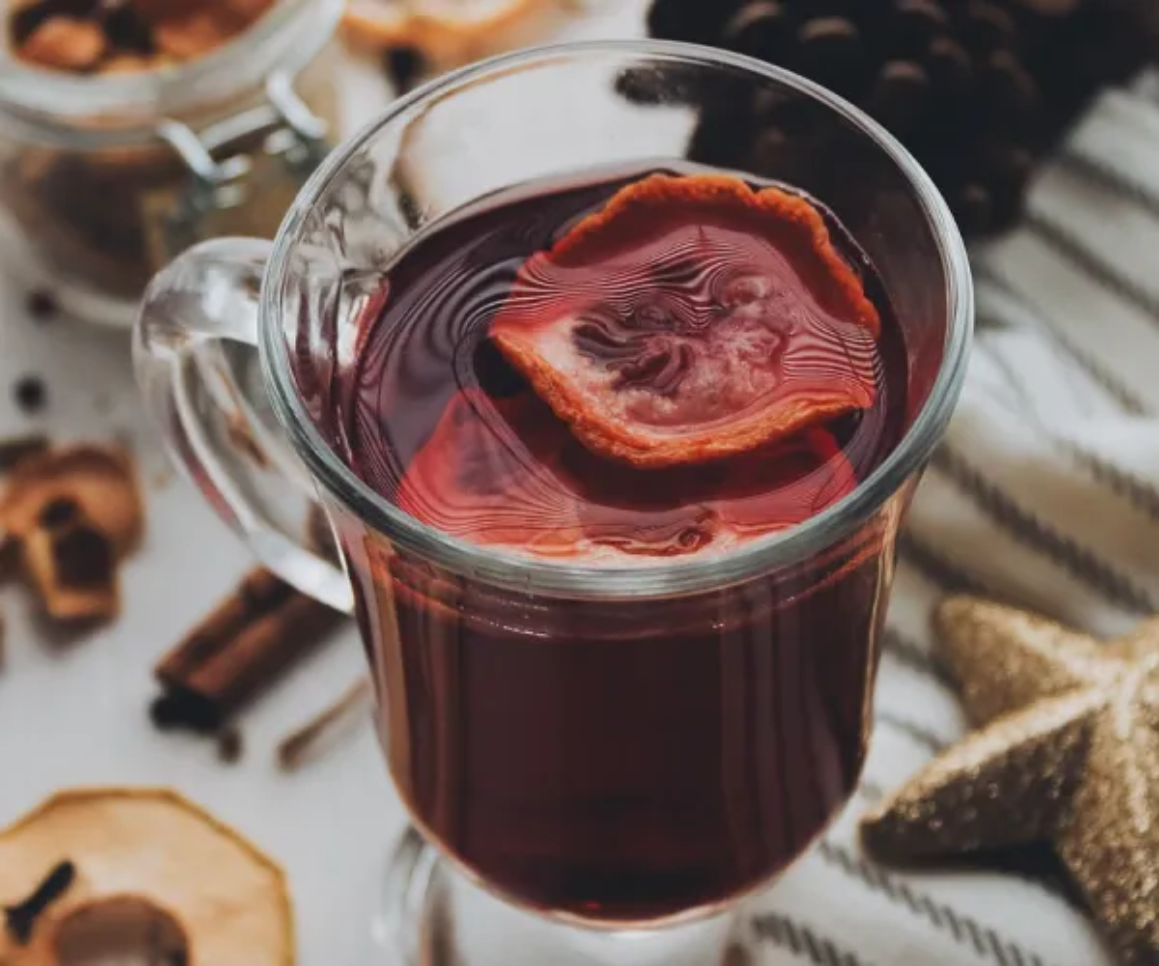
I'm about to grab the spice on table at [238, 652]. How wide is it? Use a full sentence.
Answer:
The true width of the spice on table at [238, 652] is 0.014 metres.
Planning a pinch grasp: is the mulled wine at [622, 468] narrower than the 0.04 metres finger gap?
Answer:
No
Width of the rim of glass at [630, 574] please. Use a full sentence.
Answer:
To fit around the rim of glass at [630, 574], the fingers should spread 0.073 metres.
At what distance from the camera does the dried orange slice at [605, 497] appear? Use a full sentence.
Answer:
The z-distance from the camera to the dried orange slice at [605, 497] is 0.308 metres.
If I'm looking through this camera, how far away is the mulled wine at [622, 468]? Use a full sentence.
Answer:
The camera is separated from the mulled wine at [622, 468] by 0.310 metres.
